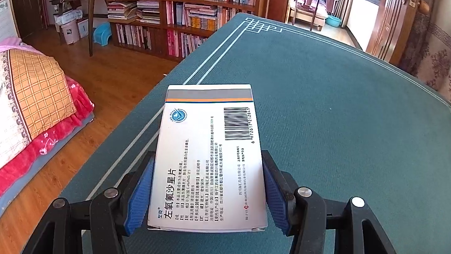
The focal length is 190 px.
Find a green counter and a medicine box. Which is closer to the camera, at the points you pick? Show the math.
Green counter: pixel (333, 103), depth ≈ 21.2 cm
Medicine box: pixel (208, 159), depth ≈ 10.8 cm
Comparison: 10.8 < 21.2
Closer: medicine box
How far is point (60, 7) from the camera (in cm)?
194.9
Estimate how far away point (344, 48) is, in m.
0.332
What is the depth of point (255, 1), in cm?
109.5
